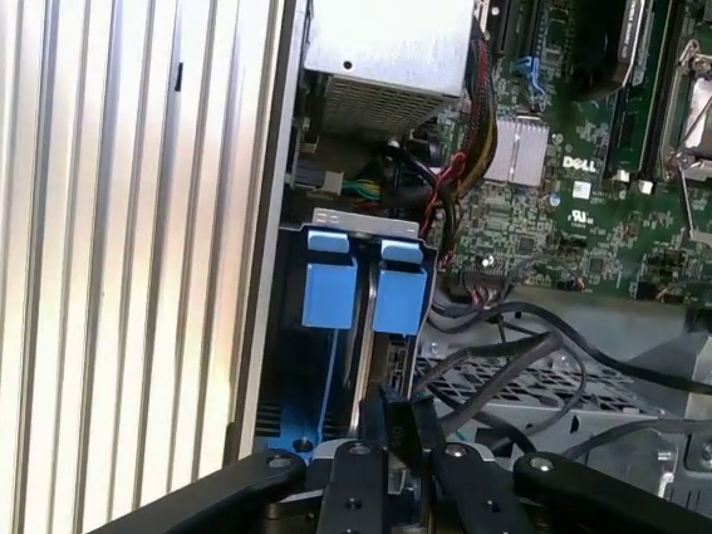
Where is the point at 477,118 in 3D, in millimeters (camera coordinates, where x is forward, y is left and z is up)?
(274, -67, 82)

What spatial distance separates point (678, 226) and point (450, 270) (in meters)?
0.19

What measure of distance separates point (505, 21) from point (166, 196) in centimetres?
26.0

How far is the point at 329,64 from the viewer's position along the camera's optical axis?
18.4 centimetres

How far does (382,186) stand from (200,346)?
0.573ft

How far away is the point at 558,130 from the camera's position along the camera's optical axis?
0.36m

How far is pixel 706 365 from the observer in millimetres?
301

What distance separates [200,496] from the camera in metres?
0.09

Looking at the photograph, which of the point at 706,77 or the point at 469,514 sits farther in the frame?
the point at 706,77

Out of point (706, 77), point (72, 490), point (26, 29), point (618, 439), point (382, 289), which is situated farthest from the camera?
point (706, 77)

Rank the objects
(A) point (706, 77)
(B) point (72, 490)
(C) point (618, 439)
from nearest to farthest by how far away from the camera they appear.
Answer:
1. (C) point (618, 439)
2. (B) point (72, 490)
3. (A) point (706, 77)

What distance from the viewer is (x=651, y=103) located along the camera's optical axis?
33.4cm

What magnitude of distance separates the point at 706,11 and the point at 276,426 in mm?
415

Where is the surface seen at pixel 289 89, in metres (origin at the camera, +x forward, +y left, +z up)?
(0.179, 0.024, 0.064)

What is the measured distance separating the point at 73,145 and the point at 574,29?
353 mm

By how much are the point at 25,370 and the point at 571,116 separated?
16.54 inches

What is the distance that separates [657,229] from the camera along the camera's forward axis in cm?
38.0

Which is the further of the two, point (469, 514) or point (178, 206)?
point (178, 206)

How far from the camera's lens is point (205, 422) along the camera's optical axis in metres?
0.36

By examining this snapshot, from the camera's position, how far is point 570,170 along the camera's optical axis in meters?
0.36

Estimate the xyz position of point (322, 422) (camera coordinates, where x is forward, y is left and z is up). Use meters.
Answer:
(0.249, 0.017, -0.078)

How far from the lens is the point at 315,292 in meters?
0.20

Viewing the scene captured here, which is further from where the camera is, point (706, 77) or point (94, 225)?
point (706, 77)
